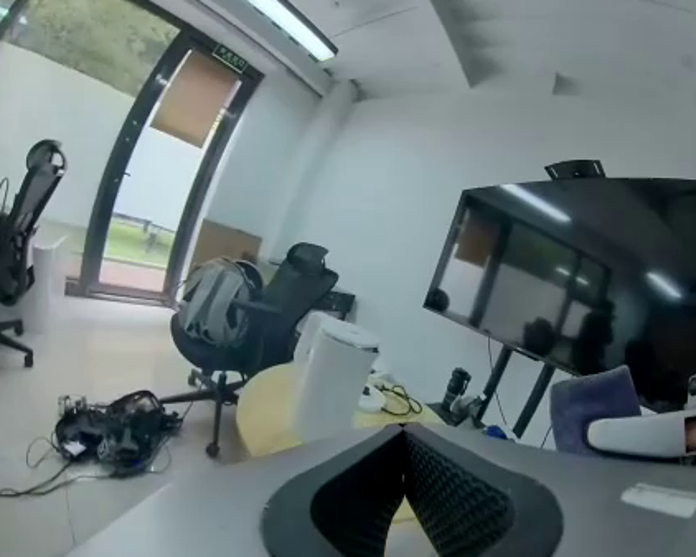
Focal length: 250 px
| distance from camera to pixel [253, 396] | 55.5 centimeters |
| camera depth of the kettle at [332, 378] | 47.6 centimeters |
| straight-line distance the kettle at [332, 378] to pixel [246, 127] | 265.5 centimeters |
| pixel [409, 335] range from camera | 155.2 centimeters |
